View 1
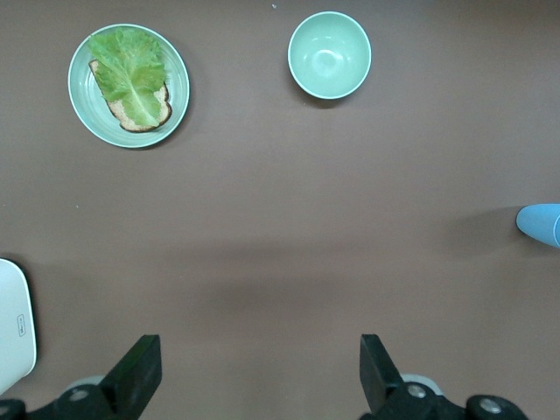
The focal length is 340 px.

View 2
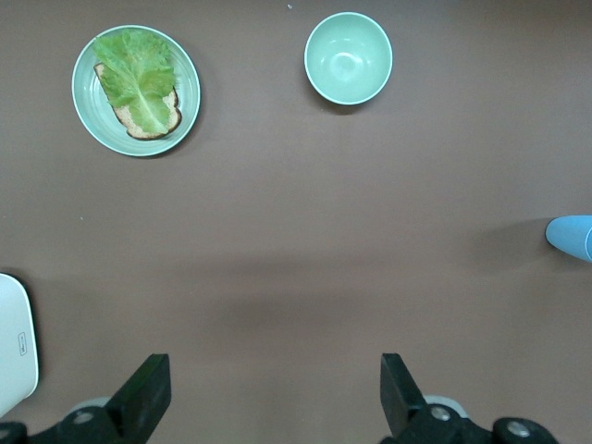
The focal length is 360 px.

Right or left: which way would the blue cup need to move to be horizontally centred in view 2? left
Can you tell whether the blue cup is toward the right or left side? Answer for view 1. right
